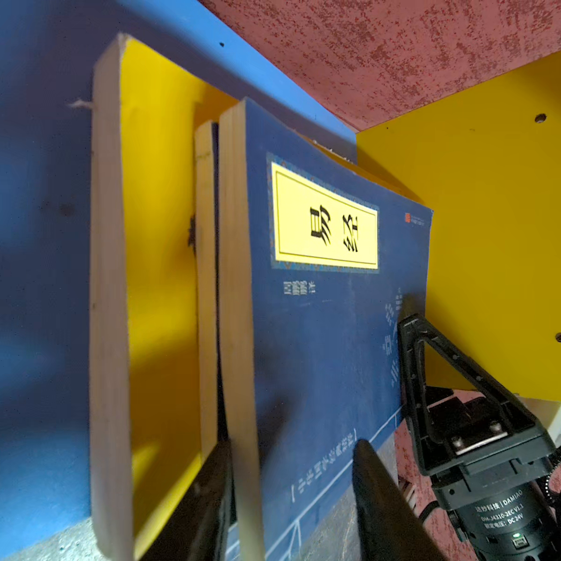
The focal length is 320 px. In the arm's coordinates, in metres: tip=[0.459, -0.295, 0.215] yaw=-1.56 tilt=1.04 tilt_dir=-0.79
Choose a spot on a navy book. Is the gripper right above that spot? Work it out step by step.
Navy book: pixel (321, 240)
Spot straight below the gripper: (279, 458)
Gap right in the picture: about 0.021 m
Gap up in the picture: about 0.069 m
Picture right, in the arm's axes = (cos(yaw), sin(yaw)) = (cos(-1.56), sin(-1.56)) = (0.011, -1.000)
Picture up, in the arm's axes = (-sin(yaw), cos(yaw)) = (1.000, 0.011)
Move = gap right * picture right + gap up * picture up = 0.021 * (0.011, -1.000) + 0.069 * (1.000, 0.011) = (0.069, -0.020) m
New position = tip + move = (0.459, -0.295) + (0.069, -0.020) = (0.528, -0.315) m
Length of the move = sqrt(0.069^2 + (-0.020)^2) = 0.072 m
Lined up (within 0.02 m)? 0.072 >= 0.02, so no
